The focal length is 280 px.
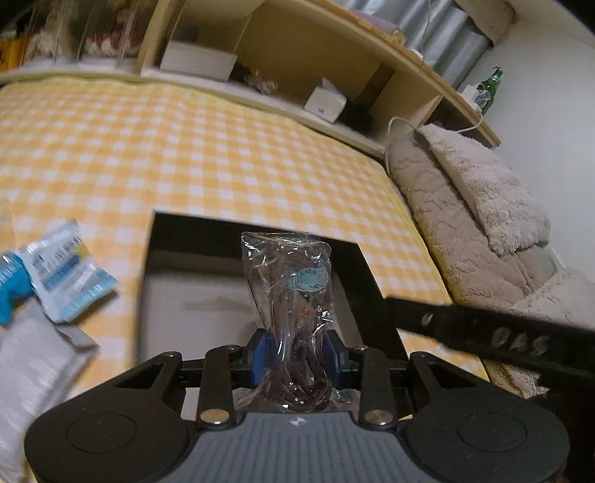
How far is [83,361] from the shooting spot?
0.481 feet

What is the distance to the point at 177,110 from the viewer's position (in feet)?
1.286

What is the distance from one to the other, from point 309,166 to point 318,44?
493mm

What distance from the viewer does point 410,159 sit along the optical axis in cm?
60.2

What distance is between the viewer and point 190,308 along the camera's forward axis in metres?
0.223

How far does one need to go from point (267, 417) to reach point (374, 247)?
383 mm

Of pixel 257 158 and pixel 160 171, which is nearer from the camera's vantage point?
pixel 160 171

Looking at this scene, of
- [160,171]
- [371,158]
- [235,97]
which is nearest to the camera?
[160,171]

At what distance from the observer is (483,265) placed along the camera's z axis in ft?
1.432

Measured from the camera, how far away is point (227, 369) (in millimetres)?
85

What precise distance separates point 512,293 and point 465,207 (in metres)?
0.228

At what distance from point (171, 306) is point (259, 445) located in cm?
19.1

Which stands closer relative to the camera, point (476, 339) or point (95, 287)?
point (476, 339)

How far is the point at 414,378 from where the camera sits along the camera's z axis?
0.084 metres

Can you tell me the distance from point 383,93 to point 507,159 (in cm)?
48.2

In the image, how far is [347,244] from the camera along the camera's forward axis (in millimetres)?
274

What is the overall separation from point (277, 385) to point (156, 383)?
0.224 feet

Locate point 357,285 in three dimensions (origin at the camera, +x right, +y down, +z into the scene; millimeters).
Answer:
(60, 14, 269)

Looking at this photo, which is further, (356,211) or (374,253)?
(356,211)

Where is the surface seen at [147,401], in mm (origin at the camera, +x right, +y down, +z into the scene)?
(-40, 35, 60)

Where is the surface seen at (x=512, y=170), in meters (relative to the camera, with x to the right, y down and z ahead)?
(0.517, -0.241, 0.483)

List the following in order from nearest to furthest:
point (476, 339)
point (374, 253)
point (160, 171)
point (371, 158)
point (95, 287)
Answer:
point (476, 339)
point (95, 287)
point (160, 171)
point (374, 253)
point (371, 158)

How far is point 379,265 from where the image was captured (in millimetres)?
394
